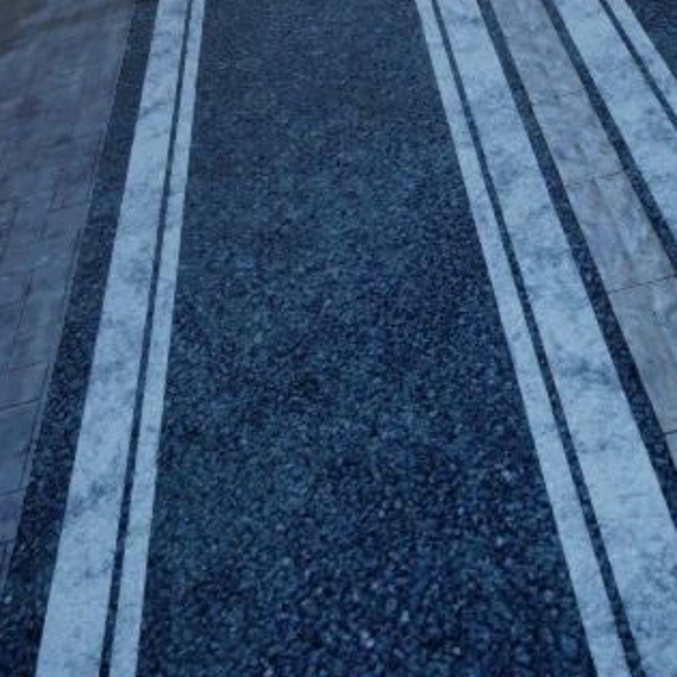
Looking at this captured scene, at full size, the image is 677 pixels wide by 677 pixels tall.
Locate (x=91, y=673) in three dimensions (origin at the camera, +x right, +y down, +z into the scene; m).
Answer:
(-1.53, 2.14, 4.79)

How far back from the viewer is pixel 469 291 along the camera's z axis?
5.52m

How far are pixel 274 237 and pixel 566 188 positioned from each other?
2739mm

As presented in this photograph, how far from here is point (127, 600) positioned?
4994mm

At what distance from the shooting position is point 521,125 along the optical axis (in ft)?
21.4

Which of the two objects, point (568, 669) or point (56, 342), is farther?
point (56, 342)

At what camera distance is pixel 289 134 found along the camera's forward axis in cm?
753

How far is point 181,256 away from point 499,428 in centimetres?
366

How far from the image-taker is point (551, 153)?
6087 millimetres

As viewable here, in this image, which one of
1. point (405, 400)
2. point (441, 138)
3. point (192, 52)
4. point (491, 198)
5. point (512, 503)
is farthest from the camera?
point (192, 52)

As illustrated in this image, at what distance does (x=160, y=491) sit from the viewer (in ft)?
17.8

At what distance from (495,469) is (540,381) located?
2.46ft

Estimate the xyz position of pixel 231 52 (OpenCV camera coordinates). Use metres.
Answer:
(-1.27, -3.57, 8.89)

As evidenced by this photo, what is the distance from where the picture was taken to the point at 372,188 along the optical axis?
6616 millimetres

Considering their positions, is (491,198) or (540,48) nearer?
(491,198)

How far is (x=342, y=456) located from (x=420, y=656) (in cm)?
148

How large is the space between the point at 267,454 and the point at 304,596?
1.12 meters

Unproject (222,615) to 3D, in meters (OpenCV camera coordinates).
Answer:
(-0.71, 1.79, 4.69)

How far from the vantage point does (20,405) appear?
643 cm

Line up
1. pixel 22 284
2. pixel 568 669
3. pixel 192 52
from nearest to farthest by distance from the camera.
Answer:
pixel 568 669
pixel 22 284
pixel 192 52

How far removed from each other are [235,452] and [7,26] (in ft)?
29.5

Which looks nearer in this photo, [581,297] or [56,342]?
[581,297]

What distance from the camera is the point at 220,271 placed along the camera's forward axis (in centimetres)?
661
